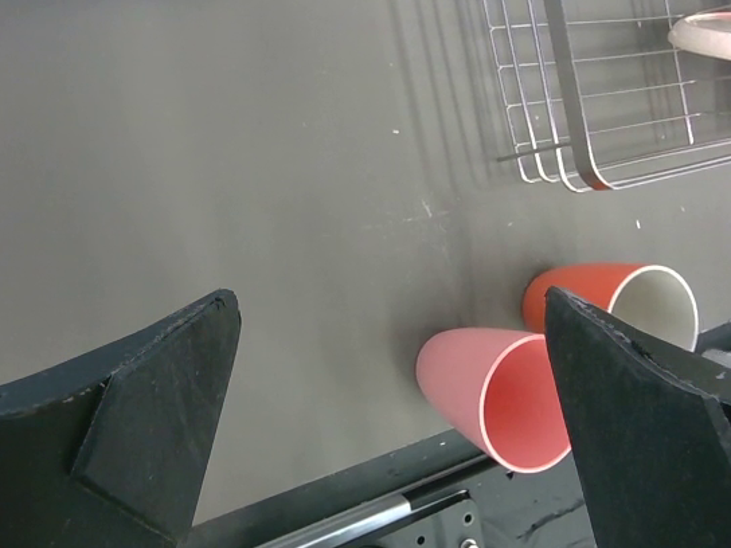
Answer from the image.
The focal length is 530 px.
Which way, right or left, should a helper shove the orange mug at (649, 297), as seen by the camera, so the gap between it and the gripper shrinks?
left
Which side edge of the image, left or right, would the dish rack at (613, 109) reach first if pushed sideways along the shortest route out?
right
